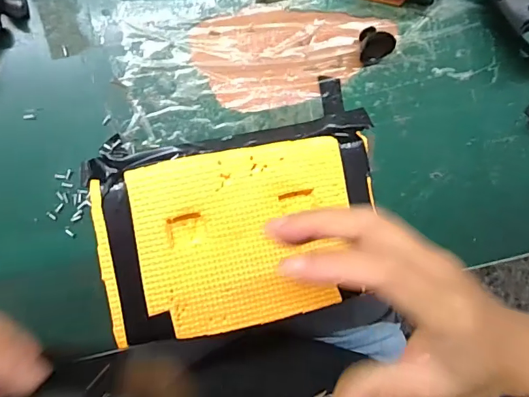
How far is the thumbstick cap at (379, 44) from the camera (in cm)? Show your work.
Opposite edges: (372, 26), (372, 65)
Physical size ≈ 2.8 cm
Size in pixels = 65 − 26 = 39 px
Focal length ≈ 430 px
Depth = focal length × physical size ÷ size in pixels = 430 × 2.8 ÷ 39 = 30.9 cm
